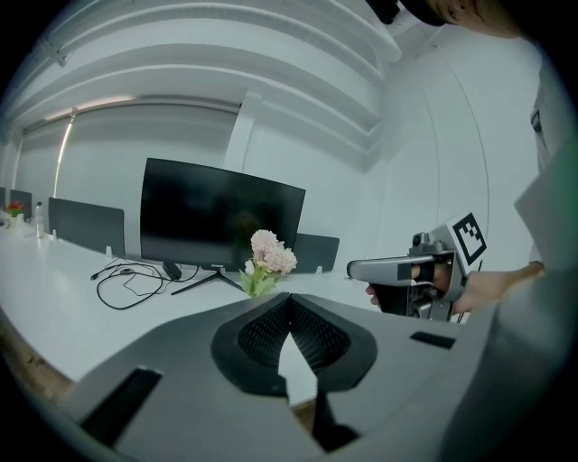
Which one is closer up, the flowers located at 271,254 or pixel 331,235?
flowers located at 271,254
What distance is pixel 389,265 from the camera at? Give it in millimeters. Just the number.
129
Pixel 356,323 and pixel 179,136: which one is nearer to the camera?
pixel 356,323
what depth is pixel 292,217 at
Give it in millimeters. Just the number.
558
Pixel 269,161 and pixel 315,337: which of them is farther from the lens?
pixel 269,161
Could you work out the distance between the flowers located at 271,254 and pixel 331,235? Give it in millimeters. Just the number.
739
